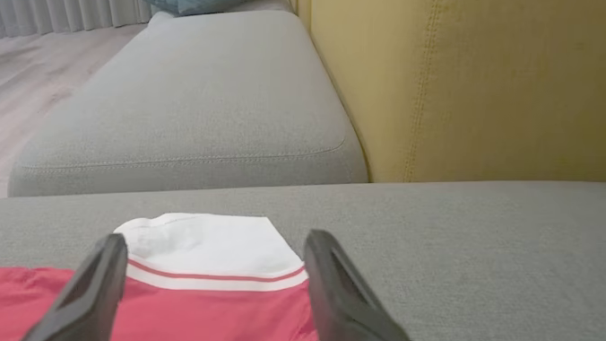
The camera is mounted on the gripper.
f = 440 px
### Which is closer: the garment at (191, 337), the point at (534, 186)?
The garment at (191, 337).

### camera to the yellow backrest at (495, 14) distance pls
About 52 cm.

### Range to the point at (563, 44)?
About 53 cm.

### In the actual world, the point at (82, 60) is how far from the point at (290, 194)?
About 258 cm.

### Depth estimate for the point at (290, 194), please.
About 46 cm.

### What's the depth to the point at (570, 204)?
About 46 cm.

